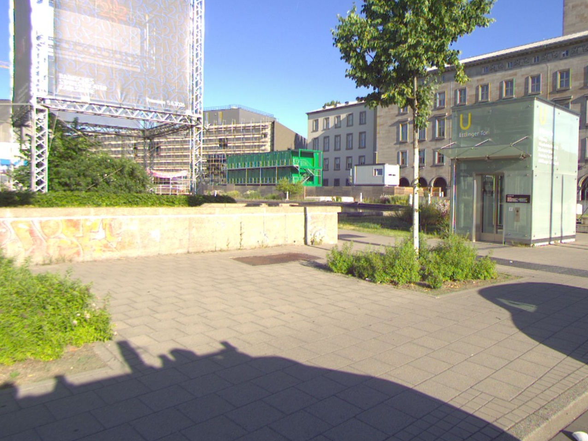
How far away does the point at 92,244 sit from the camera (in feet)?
28.3

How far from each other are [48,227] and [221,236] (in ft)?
10.6

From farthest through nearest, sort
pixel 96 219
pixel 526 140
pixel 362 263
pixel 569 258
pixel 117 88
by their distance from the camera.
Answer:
pixel 117 88, pixel 526 140, pixel 569 258, pixel 96 219, pixel 362 263

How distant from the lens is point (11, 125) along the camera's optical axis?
57.9 ft

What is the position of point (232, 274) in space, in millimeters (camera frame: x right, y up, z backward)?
(-958, -825, -7451)

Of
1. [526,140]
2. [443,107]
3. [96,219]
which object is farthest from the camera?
[443,107]

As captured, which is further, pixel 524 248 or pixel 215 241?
pixel 524 248

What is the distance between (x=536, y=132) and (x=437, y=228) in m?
5.61

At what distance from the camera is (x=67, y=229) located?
8345mm

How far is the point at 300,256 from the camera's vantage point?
9462 mm

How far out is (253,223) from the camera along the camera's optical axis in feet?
34.8

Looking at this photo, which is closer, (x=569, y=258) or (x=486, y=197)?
(x=569, y=258)

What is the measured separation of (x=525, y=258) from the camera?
32.6 feet

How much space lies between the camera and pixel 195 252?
957 centimetres

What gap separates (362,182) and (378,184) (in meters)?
3.19

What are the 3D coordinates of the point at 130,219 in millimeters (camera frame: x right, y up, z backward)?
(-3076, 39, -8999)

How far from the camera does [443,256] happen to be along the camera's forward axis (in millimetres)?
7486

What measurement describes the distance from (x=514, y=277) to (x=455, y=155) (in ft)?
24.4

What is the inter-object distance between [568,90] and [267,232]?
55330 millimetres

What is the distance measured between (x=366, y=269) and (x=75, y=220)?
517 centimetres

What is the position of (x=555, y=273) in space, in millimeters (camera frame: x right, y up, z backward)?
(4839, -940, -8131)

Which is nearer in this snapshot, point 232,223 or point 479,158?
point 232,223

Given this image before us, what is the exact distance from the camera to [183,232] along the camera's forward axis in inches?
379
